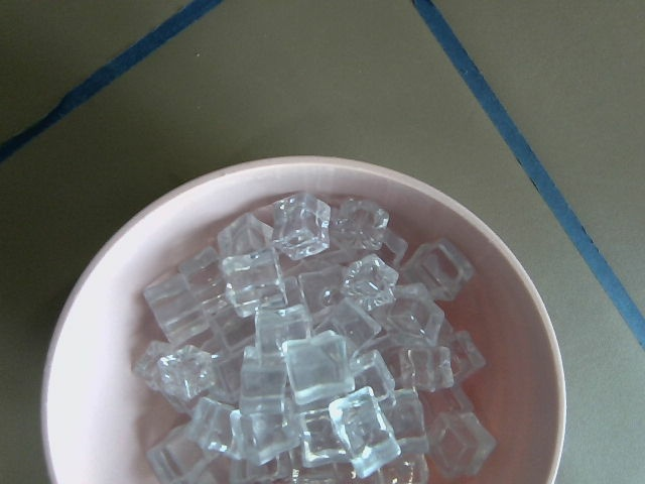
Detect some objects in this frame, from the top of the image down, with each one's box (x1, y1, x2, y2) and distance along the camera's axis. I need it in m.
1. pink bowl: [42, 156, 565, 484], 0.210 m
2. clear plastic ice cube: [273, 193, 331, 260], 0.211 m
3. clear plastic ice cube: [332, 199, 389, 250], 0.220 m
4. clear plastic ice cube: [217, 213, 272, 258], 0.217 m
5. clear plastic ice cube: [401, 238, 474, 300], 0.217 m
6. clear plastic ice cube: [178, 246, 226, 314], 0.226 m
7. clear plastic ice cube: [341, 254, 398, 312], 0.218 m
8. clear plastic ice cube: [144, 274, 209, 346], 0.221 m
9. clear plastic ice cube: [387, 283, 444, 345], 0.219 m
10. clear plastic ice cube: [317, 298, 381, 353], 0.215 m
11. clear plastic ice cube: [255, 305, 312, 359], 0.208 m
12. clear plastic ice cube: [283, 331, 355, 404], 0.196 m
13. clear plastic ice cube: [239, 347, 287, 413], 0.206 m
14. clear plastic ice cube: [350, 350, 395, 405], 0.213 m
15. clear plastic ice cube: [329, 387, 401, 478], 0.198 m
16. clear plastic ice cube: [381, 389, 428, 454], 0.219 m
17. clear plastic ice cube: [186, 397, 239, 458], 0.221 m
18. clear plastic ice cube: [297, 407, 349, 467], 0.212 m
19. clear plastic ice cube: [428, 412, 496, 478], 0.222 m
20. clear plastic ice cube: [146, 426, 210, 484], 0.225 m

